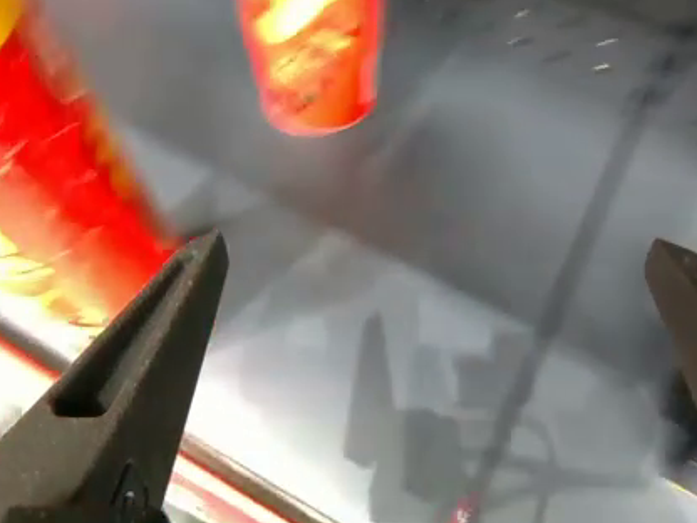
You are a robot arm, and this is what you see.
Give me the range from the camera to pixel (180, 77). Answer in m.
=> 0.391 metres
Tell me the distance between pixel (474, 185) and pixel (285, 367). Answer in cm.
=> 15.2 centimetres
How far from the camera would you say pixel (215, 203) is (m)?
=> 0.329 metres
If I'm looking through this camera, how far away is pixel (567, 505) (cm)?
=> 23.5 centimetres
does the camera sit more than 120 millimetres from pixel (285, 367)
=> yep
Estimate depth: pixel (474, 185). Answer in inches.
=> 12.6 inches
